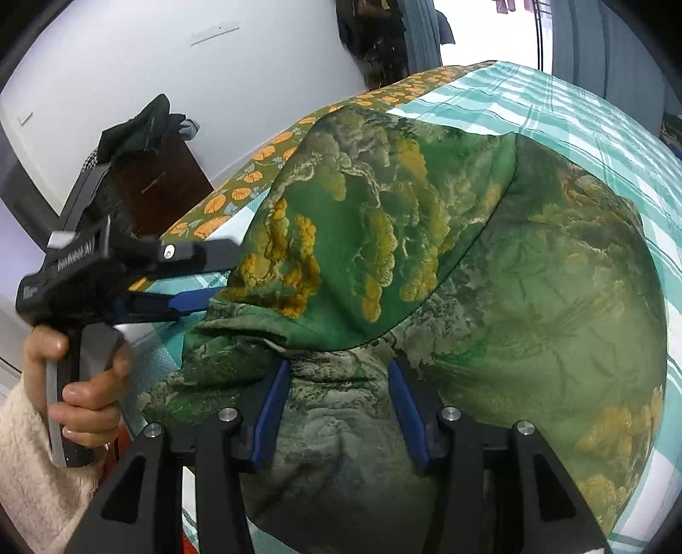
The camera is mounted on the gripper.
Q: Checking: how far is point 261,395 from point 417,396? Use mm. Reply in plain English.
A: It comes to 58 millimeters.
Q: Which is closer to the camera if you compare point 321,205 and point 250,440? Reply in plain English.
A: Point 250,440, it seems.
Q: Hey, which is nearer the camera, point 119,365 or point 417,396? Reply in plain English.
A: Point 417,396.
